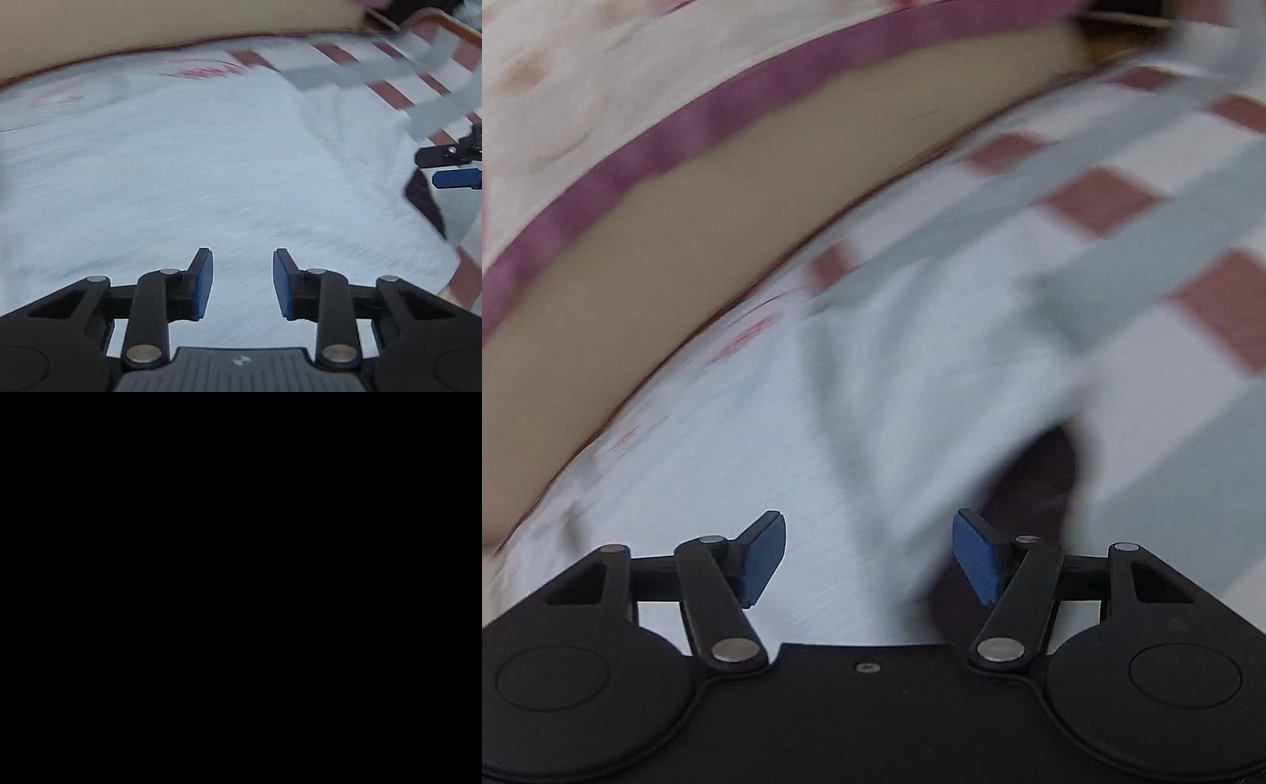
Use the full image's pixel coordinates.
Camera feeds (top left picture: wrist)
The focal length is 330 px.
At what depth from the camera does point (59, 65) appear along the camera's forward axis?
34.8 centimetres

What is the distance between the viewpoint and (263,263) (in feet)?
0.78

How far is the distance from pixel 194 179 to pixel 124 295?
0.19 m

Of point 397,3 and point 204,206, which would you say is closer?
point 204,206

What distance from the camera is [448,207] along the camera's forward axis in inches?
12.34

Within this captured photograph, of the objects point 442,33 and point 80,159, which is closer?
point 80,159

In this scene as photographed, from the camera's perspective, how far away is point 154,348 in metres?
0.07

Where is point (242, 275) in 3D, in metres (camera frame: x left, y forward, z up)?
(-0.001, 0.229, -0.055)

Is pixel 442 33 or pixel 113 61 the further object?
pixel 442 33

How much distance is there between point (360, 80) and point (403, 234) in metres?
0.28

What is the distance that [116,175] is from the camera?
261 mm

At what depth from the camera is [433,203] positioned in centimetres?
31.1

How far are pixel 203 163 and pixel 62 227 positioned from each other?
129 mm

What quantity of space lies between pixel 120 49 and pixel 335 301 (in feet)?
1.33

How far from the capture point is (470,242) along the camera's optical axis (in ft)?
0.93

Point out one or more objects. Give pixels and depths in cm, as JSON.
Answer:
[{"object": "plain beige headboard", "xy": [56, 0], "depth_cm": 28.9}, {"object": "pale grey shirt", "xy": [156, 170], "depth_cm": 27.2}]

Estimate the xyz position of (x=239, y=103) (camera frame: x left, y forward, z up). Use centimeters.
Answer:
(0.2, 34.7, 9.7)

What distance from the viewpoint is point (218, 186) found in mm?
275
